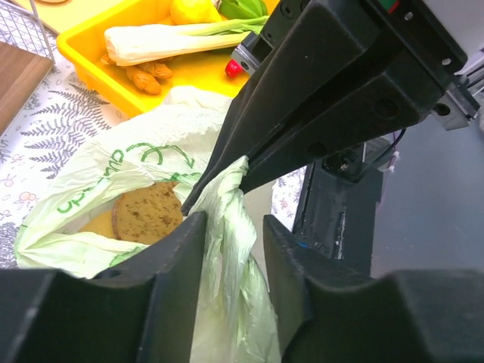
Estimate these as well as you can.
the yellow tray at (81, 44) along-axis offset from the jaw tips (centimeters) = 30
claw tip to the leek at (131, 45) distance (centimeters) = 34
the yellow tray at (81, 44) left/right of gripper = left
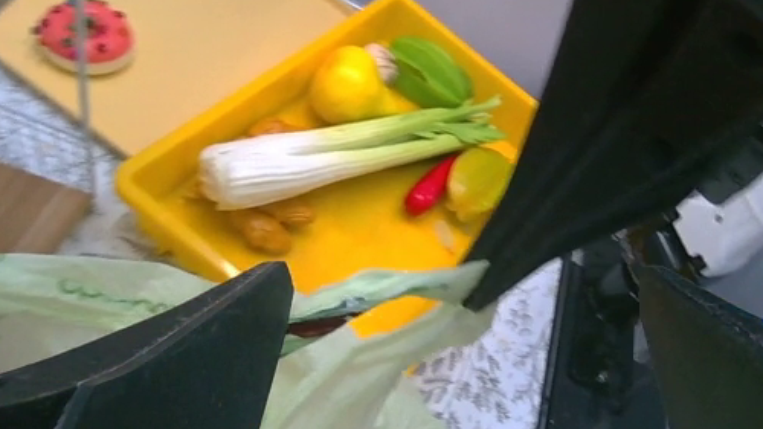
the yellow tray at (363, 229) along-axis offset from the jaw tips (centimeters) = 24
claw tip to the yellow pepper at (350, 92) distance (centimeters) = 42
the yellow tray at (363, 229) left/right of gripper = left
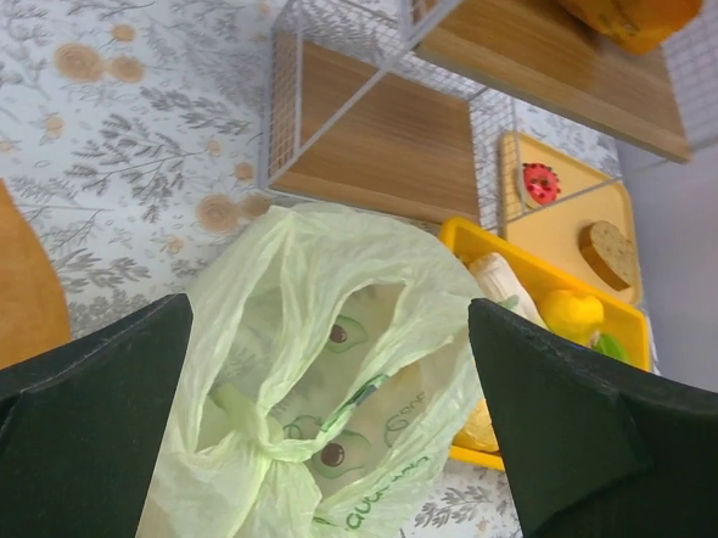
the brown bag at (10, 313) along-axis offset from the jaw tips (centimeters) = 6
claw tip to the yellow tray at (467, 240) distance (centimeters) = 42
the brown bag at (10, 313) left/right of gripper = left
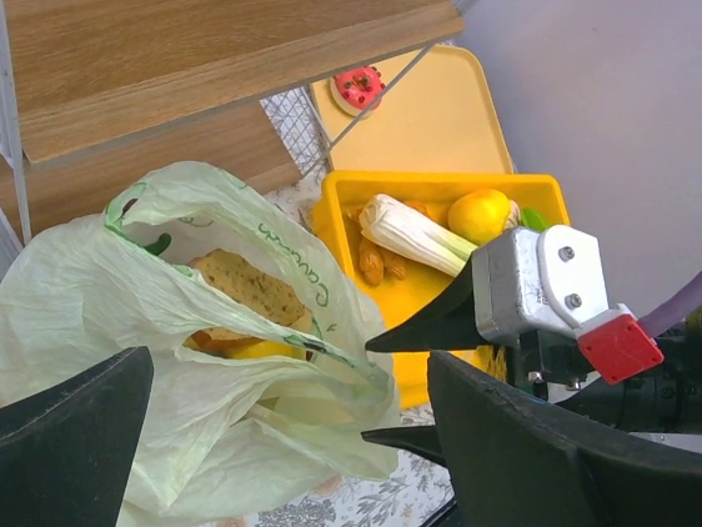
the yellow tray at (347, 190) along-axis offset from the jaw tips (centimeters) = 34
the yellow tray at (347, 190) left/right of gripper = right
